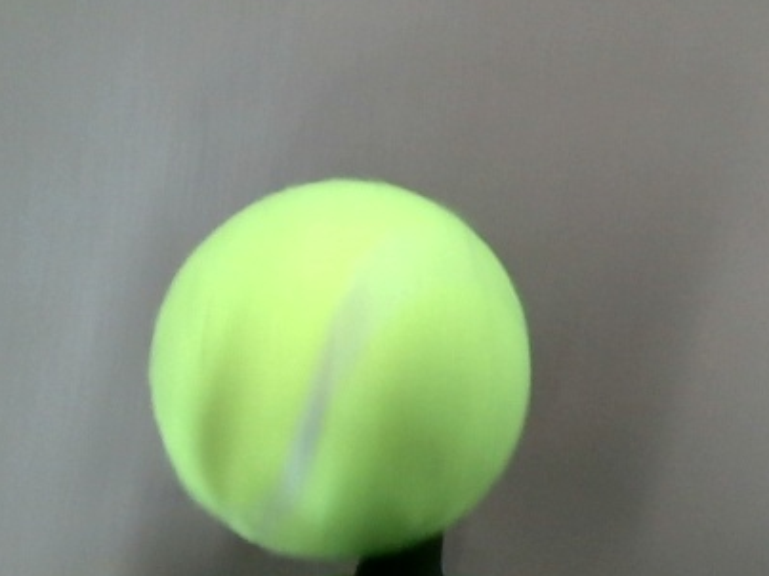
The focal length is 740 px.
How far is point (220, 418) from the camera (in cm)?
12.0
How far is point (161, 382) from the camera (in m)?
0.126
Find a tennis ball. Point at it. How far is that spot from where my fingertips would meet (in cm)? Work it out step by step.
Where the fingertips would meet: pixel (406, 545), depth ~ 16.4 cm
Tennis ball: pixel (342, 361), depth ~ 11.9 cm
Ahead = object depth - fingertip depth = 11.9 - 16.4 = -4.5 cm
Right of the fingertips ~ -0.7 cm
Down from the fingertips ~ -4.7 cm
Distance = sqrt(ahead**2 + right**2 + down**2) = sqrt((-4.5)**2 + (-0.7)**2 + (-4.7)**2) = 6.5 cm
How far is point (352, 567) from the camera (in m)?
0.149
